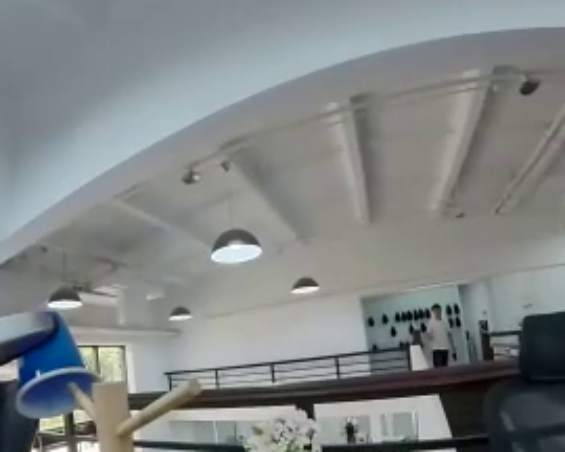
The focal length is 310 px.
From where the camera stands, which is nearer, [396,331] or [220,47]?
[220,47]

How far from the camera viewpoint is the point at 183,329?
7346 mm

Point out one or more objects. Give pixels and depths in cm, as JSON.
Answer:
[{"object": "cup", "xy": [49, 369], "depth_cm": 16.7}]

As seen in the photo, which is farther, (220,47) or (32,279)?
(32,279)

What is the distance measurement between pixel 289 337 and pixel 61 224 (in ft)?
18.982

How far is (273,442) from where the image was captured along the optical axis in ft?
2.125

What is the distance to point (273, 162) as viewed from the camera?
4.727 meters

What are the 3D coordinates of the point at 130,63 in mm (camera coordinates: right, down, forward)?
(-877, -1070, 1855)

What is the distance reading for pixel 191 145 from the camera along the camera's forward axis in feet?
5.250

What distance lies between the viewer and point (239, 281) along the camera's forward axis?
286.03 inches

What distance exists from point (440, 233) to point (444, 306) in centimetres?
171.1

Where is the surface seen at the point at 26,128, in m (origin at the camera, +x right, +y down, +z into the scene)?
(-2.007, -0.960, 2.158)

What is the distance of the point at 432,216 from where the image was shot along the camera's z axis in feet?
22.990

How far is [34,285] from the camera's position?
4.554 metres

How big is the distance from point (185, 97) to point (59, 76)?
1.476 meters

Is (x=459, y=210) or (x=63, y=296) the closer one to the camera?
(x=63, y=296)

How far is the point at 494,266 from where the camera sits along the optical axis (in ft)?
20.967

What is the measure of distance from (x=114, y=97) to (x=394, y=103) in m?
3.243
